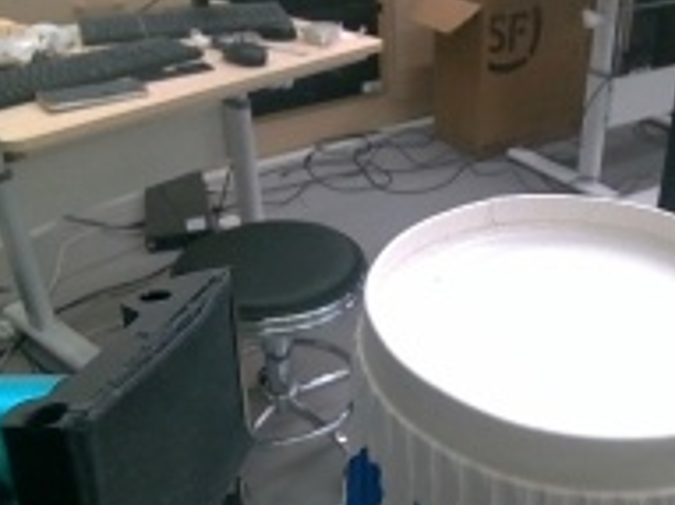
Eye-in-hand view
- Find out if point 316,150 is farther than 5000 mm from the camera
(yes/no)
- No.
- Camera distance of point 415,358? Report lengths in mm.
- About 88 mm.
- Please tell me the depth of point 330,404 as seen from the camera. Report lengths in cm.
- I'd say 163.9 cm.
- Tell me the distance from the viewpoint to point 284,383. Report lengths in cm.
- About 153.3 cm.
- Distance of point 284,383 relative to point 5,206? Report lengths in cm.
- Somewhere around 66.3 cm.
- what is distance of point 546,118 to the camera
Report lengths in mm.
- Close to 2784 mm.
